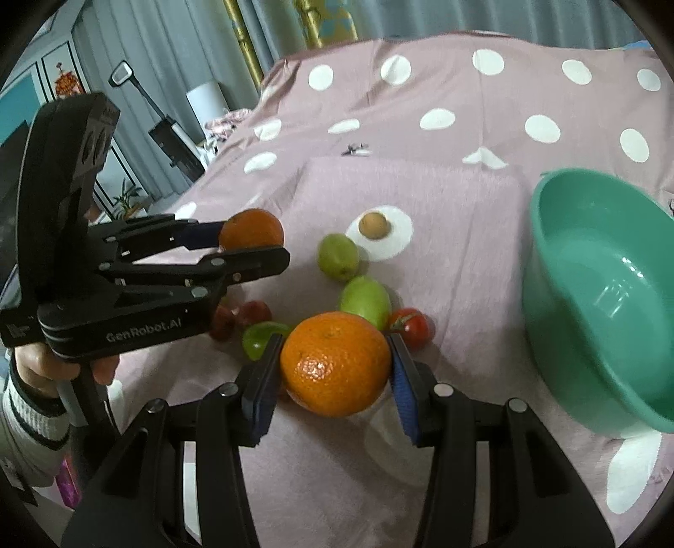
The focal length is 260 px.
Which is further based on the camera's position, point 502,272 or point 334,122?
point 334,122

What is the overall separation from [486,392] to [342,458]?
8.1 centimetres

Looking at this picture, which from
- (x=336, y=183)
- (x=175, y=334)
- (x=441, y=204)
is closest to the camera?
(x=175, y=334)

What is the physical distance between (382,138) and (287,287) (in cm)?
32.6

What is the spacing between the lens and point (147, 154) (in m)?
1.522

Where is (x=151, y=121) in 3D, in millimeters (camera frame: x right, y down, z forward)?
(-1342, -1108, 1240)

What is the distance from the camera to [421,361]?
0.491 ft

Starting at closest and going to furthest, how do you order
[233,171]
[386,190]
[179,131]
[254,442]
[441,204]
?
[254,442] → [441,204] → [386,190] → [233,171] → [179,131]

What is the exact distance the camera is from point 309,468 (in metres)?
0.109

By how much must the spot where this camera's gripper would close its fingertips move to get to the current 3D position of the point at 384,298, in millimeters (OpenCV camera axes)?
(29, -21, 37)

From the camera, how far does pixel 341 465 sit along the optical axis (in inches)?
4.10

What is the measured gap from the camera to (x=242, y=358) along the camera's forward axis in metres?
0.191

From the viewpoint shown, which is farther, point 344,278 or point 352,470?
point 344,278

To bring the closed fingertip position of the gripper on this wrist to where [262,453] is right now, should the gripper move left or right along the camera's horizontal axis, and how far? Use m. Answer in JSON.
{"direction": "left", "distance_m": 0.046}

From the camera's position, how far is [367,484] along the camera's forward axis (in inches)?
3.71

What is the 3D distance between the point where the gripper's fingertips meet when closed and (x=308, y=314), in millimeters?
84

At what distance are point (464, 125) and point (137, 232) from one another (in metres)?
0.468

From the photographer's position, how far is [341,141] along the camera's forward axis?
43.4 centimetres

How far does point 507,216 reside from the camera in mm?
179

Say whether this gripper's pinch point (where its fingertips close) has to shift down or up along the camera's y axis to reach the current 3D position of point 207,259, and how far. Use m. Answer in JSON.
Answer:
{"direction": "up", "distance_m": 0.044}

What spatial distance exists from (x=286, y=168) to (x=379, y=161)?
0.594 feet

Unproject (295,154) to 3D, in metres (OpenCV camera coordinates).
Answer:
(-0.079, -0.223, 0.439)

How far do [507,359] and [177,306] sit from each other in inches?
6.42

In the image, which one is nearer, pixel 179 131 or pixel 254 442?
pixel 254 442

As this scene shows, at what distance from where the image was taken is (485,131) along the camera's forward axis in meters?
0.327

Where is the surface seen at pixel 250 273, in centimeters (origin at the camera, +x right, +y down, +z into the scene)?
(-4.6, -0.1, 13.1)

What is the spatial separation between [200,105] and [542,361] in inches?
53.60
